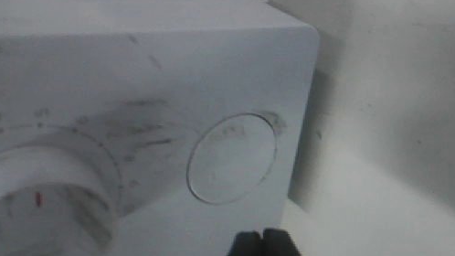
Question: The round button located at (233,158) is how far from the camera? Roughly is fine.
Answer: Somewhere near 15 cm.

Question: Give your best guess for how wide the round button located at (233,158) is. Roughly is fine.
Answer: Something like 3 cm.

